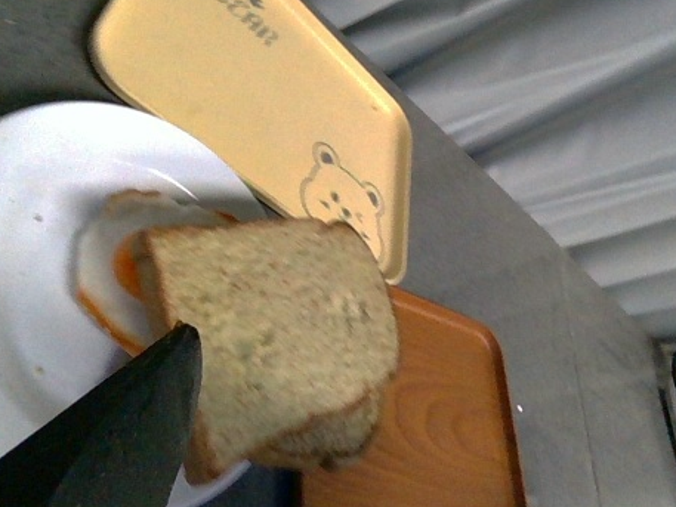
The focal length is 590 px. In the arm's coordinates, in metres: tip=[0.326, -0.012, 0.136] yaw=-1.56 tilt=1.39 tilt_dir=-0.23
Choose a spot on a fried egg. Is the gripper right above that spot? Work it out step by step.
Fried egg: pixel (105, 269)
Where the gripper would land: left of the picture
Gap right in the picture ≈ 0.023 m
Gap up in the picture ≈ 0.118 m
Picture right, in the arm's axes = (cos(yaw), sin(yaw)) = (cos(-1.56), sin(-1.56)) = (0.011, -1.000)
Picture up, in the arm's axes = (-sin(yaw), cos(yaw)) = (1.000, 0.011)
Move = gap right × picture right + gap up × picture up = 0.023 × (0.011, -1.000) + 0.118 × (1.000, 0.011) = (0.118, -0.022) m
New position = tip + move = (0.326, -0.012) + (0.118, -0.022) = (0.444, -0.034) m
Distance to move = √(0.118² + (-0.022)²) = 0.120 m
Lined up (within 0.02 m)? 0.120 ≥ 0.02, so no
